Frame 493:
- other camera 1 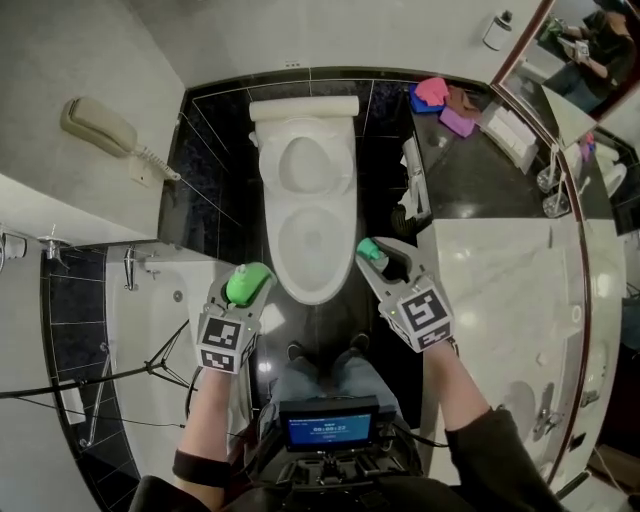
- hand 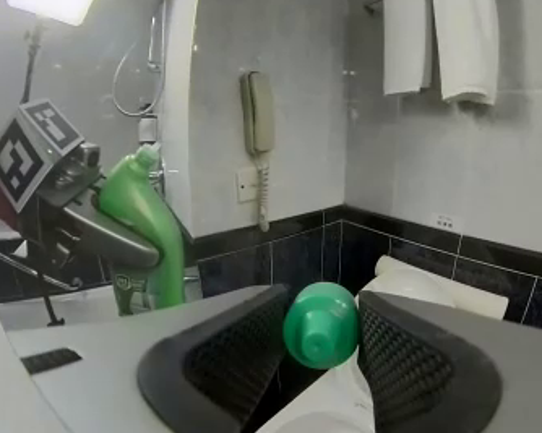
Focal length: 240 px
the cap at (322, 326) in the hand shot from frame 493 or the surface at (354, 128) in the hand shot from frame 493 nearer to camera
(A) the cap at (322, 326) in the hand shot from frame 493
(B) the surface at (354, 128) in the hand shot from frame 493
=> A
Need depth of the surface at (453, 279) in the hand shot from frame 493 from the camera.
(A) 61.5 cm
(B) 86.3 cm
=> A
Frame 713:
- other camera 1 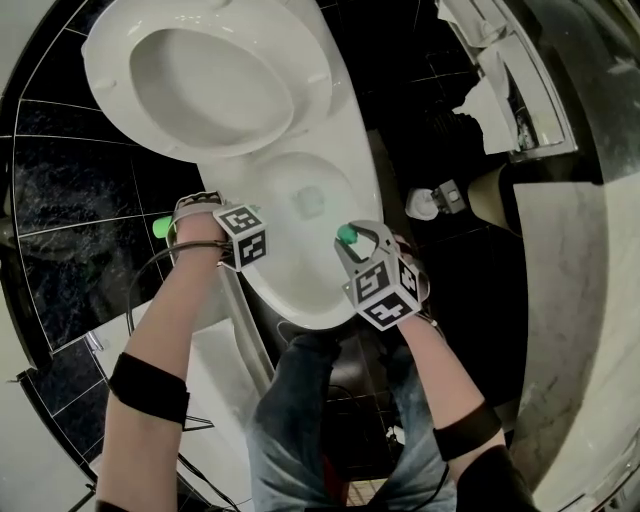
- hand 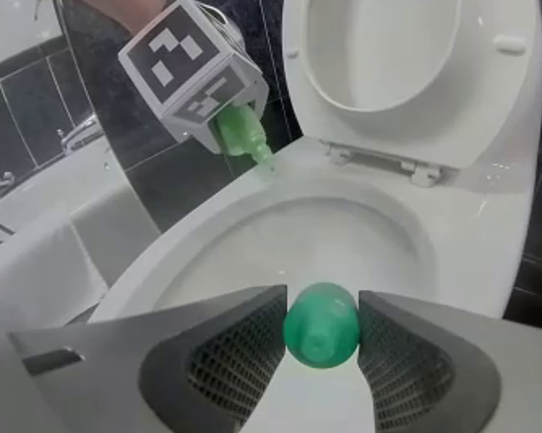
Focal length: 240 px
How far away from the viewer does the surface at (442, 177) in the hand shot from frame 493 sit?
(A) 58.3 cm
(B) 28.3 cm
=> A
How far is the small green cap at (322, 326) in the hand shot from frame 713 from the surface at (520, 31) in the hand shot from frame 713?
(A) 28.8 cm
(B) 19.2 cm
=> A
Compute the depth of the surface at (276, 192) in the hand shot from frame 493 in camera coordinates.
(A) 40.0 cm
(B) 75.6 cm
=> B
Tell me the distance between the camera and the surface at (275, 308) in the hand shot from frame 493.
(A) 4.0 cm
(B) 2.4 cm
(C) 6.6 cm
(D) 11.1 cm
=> D
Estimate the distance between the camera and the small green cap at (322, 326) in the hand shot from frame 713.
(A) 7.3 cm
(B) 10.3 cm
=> B
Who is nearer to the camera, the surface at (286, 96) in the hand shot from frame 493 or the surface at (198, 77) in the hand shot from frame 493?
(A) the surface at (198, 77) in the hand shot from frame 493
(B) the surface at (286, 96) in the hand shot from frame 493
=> A
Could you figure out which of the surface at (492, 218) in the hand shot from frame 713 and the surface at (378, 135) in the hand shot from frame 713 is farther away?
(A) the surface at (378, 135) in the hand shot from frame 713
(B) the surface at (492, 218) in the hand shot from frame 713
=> A
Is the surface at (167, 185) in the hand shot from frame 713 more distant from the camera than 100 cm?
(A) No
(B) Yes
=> A
